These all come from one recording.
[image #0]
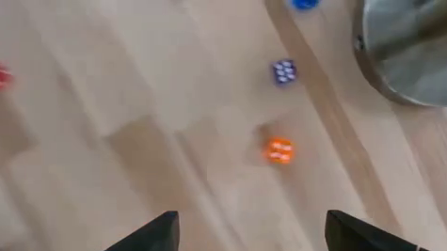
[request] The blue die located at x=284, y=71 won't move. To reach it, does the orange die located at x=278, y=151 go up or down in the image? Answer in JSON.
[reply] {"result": "up"}
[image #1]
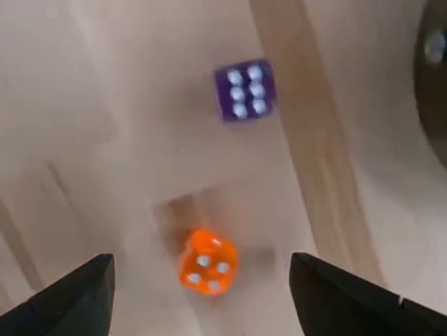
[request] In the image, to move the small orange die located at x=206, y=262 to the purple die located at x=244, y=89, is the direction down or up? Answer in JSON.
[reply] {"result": "up"}
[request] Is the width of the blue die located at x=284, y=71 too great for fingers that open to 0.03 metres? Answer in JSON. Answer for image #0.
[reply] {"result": false}
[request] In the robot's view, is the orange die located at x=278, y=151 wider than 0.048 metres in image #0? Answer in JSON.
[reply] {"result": false}
